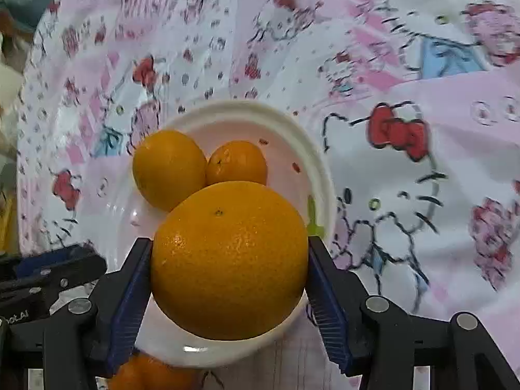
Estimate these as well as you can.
What gripper opening do I need for the partly hidden large orange @ (230, 251) in m? Number only.
0.052

Tell me the distance from the viewpoint to the plate. I need it in m. Number only.
0.209

In the actual world, the partly hidden large orange @ (230, 251) is how far from the plate @ (297, 167) in m? Number only.
0.123

Depth of the partly hidden large orange @ (230, 251) from the viewer in m? Number only.
0.096

